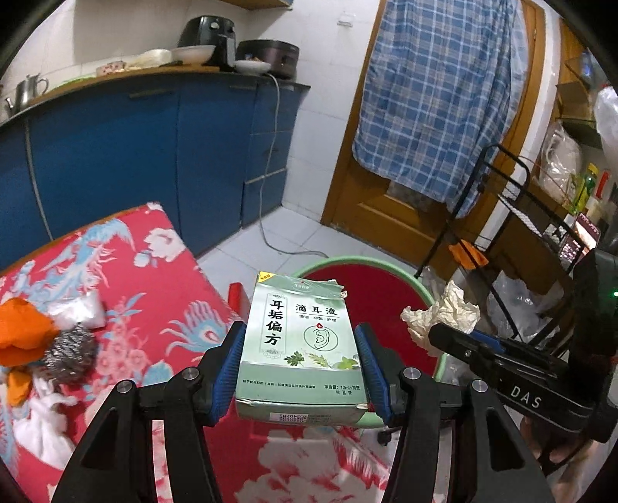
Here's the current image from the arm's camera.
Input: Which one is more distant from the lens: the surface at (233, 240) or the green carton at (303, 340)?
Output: The surface at (233, 240) is further.
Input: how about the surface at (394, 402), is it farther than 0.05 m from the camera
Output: Yes.
